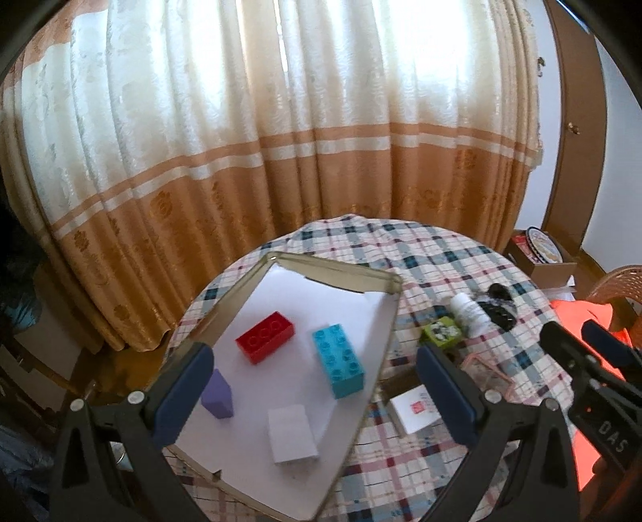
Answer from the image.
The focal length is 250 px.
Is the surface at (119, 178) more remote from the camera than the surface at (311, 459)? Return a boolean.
true
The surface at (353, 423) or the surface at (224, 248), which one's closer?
surface at (353, 423)
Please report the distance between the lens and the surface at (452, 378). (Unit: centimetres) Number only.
7.4
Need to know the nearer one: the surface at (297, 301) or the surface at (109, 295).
surface at (297, 301)
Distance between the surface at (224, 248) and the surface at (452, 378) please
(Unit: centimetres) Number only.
66.1
